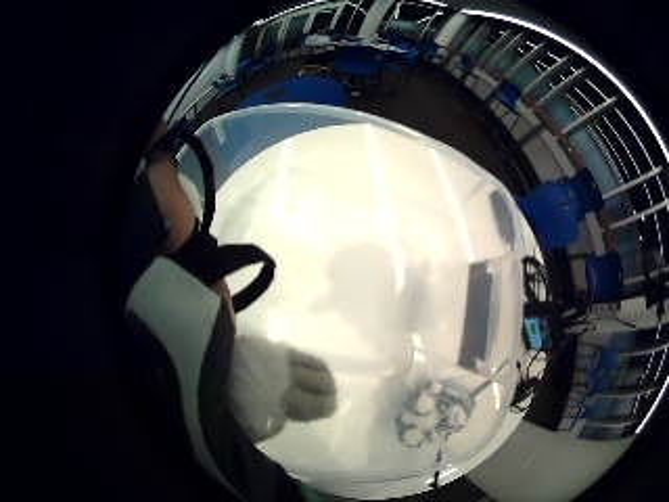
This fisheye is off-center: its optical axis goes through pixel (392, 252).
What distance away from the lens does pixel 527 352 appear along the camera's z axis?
321 mm
